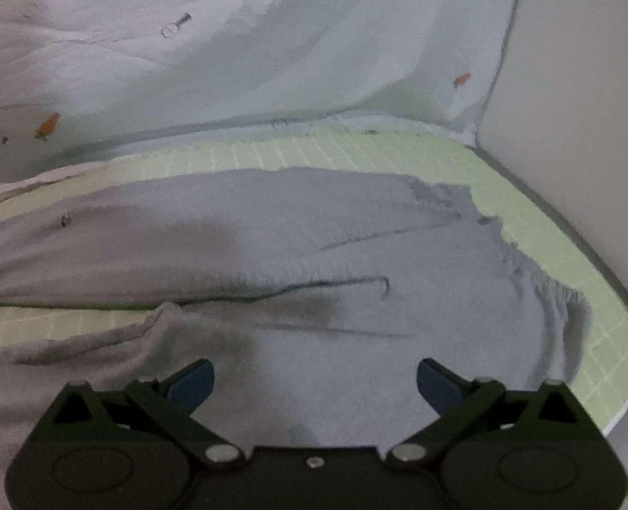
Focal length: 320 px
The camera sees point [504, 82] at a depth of 582 mm.
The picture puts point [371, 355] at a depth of 249 mm.
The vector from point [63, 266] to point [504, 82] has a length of 900 mm.
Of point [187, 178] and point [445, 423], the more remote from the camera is point [187, 178].
